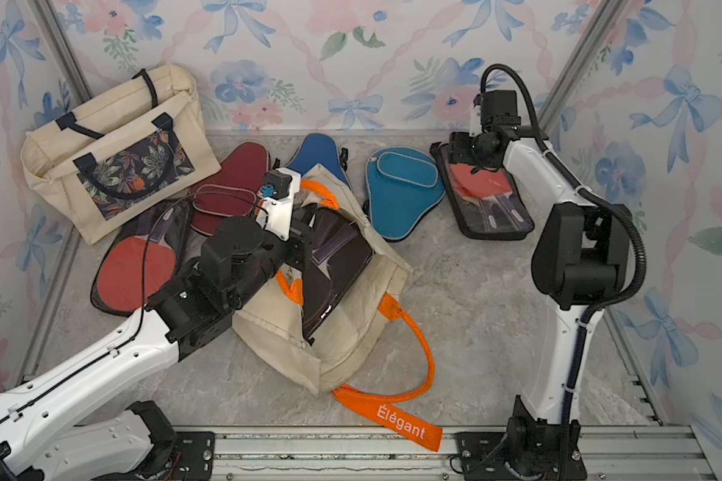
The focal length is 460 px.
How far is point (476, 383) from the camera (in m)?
0.836
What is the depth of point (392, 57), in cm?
108.7
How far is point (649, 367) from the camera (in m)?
0.881
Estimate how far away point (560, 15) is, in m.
1.006
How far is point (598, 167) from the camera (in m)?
1.032
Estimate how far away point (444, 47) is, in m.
1.063
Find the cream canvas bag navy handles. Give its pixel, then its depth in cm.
(103, 160), 95.7 cm
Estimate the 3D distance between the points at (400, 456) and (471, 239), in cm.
47.3
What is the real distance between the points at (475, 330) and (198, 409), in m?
0.549
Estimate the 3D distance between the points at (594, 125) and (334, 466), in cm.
91.0
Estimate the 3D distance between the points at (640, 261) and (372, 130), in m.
0.814
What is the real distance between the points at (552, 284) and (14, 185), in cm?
93.5
